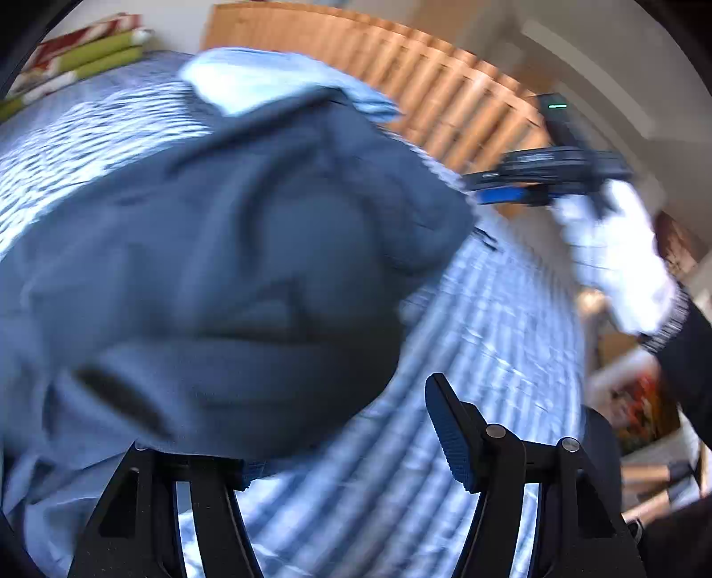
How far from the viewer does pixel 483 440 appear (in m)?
0.069

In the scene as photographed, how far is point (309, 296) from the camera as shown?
0.141 meters

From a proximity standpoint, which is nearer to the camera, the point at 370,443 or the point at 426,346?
the point at 370,443

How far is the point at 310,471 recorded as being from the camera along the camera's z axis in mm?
142

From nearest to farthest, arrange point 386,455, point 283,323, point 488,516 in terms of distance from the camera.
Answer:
point 488,516 < point 283,323 < point 386,455

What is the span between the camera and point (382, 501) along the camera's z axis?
0.145m

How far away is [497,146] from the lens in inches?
25.71

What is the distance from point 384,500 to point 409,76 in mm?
1006

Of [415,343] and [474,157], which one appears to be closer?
[415,343]

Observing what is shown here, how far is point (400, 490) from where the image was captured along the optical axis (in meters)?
0.154

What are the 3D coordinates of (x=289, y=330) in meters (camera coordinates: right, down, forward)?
(-0.033, 0.013, 0.130)

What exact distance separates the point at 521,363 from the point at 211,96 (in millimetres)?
491

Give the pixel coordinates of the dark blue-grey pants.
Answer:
(232, 276)

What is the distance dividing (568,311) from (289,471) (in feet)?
1.881

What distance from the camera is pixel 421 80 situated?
623 mm

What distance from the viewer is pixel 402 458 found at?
0.169 meters

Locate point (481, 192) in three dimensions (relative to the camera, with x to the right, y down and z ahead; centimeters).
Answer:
(13.3, -12.0, 25.7)

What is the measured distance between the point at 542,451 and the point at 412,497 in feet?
0.420
